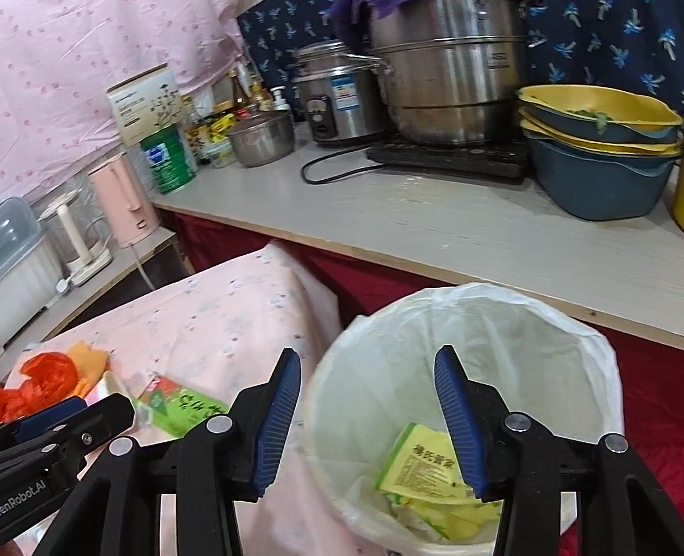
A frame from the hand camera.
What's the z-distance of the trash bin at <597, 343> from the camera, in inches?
8.7 in
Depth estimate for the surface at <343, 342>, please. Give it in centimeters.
31.8 cm
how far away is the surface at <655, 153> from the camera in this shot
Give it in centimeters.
24.1 cm
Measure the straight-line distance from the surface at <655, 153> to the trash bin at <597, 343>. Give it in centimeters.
23.2 cm
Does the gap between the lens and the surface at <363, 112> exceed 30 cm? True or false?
true
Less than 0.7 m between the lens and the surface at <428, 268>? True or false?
true
